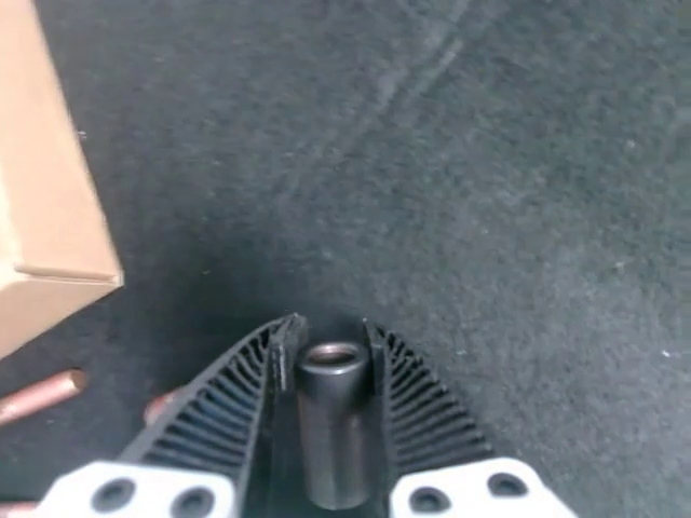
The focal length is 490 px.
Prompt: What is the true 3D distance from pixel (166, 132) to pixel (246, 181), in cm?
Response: 4.3 centimetres

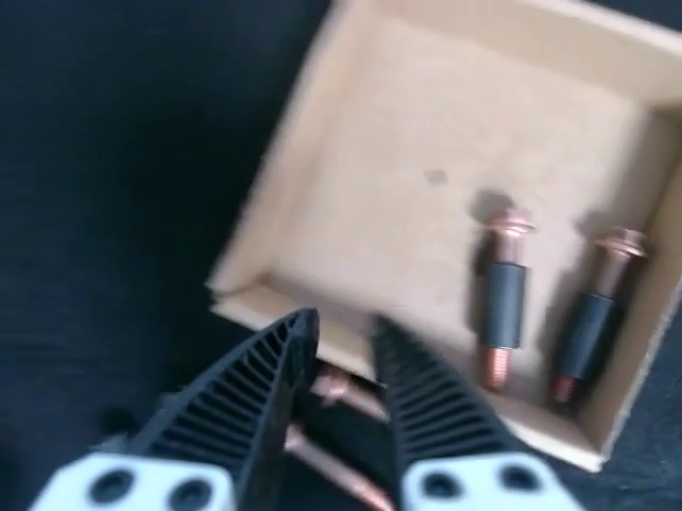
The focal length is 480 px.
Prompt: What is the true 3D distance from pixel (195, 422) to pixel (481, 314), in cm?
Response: 15.1 centimetres

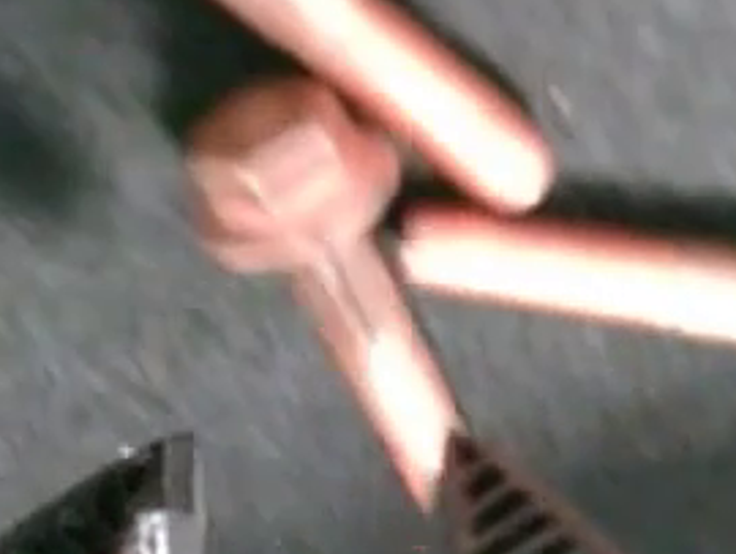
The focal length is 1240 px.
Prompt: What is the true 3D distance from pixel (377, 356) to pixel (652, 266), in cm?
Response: 3.1 centimetres

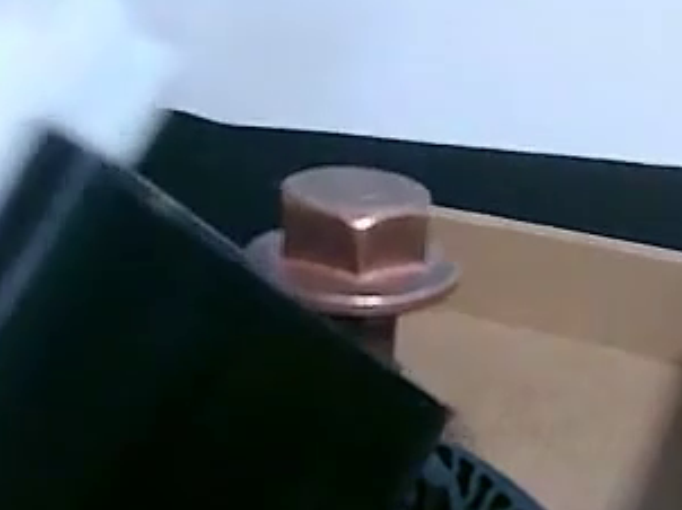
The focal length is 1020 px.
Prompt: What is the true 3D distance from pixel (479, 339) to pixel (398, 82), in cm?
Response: 16.2 centimetres

